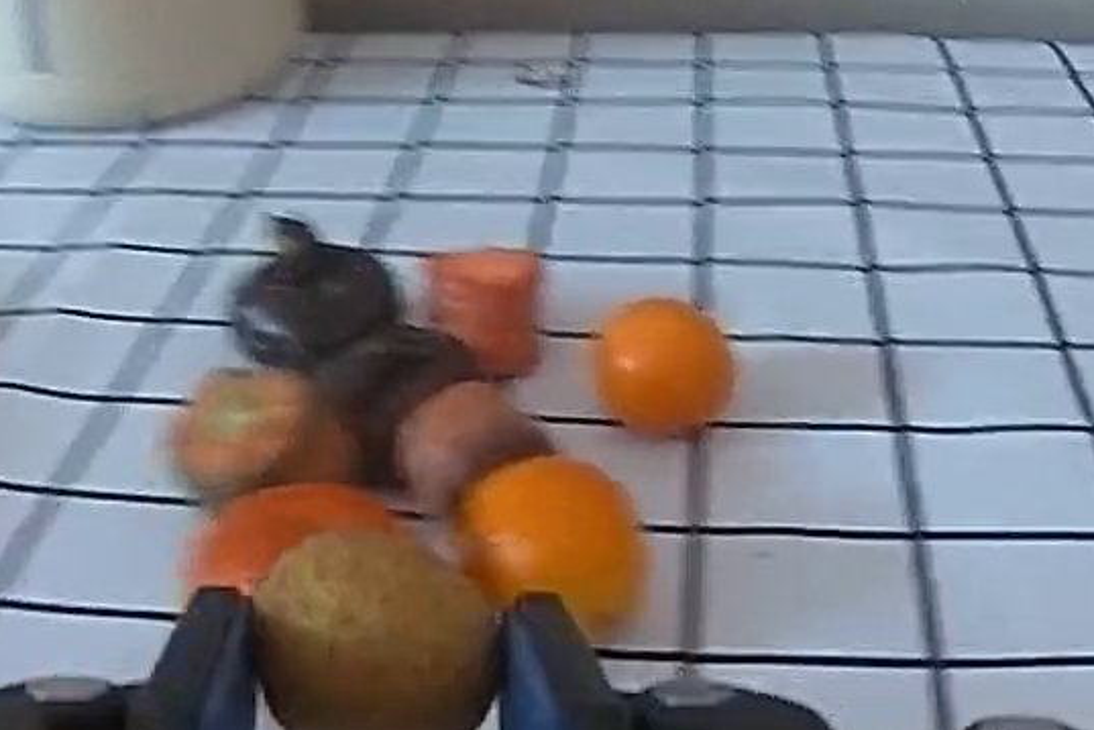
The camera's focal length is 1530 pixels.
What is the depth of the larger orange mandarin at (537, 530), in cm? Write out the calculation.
True size ≈ 3.7 cm
Edge pixels: (462, 502), (646, 572)
Apparent size = √((646 − 462)² + (572 − 502)²) = 197 px
Distance = focal length × true size ÷ apparent size = 1530 × 3.7 ÷ 197 = 28.7 cm
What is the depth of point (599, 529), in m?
0.272
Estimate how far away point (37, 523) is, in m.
0.335
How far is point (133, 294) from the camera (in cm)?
43.2
